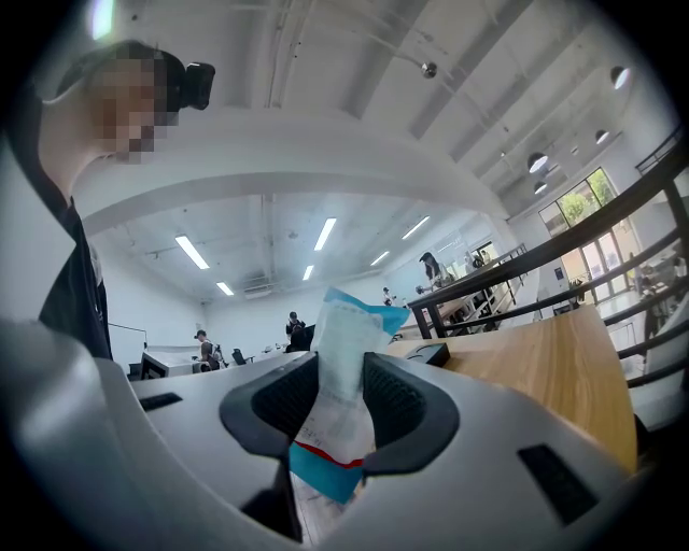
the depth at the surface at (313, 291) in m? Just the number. 7.11
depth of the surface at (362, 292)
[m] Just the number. 7.35
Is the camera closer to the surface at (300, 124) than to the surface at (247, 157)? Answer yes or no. no
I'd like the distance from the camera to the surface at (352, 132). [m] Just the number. 1.75
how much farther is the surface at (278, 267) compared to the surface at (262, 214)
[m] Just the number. 2.34
